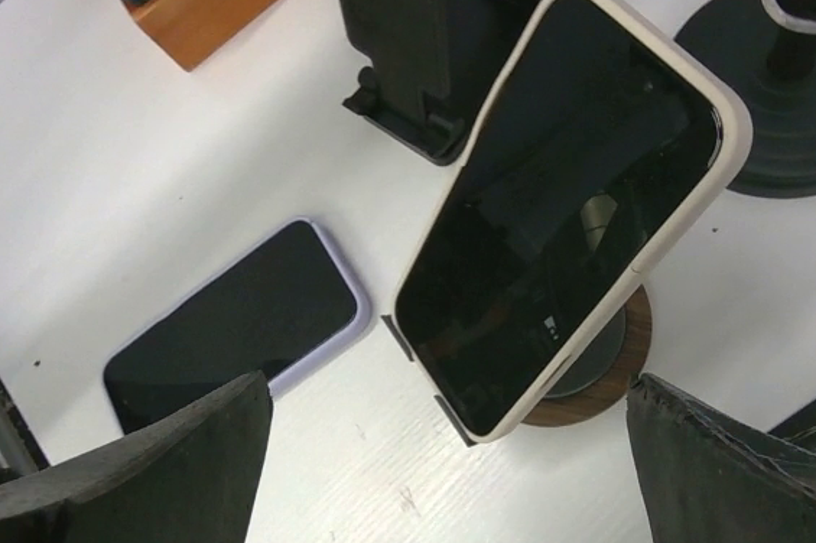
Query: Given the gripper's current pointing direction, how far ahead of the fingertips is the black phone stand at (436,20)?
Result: Roughly 0.179 meters.
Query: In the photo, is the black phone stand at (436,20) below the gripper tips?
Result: No.
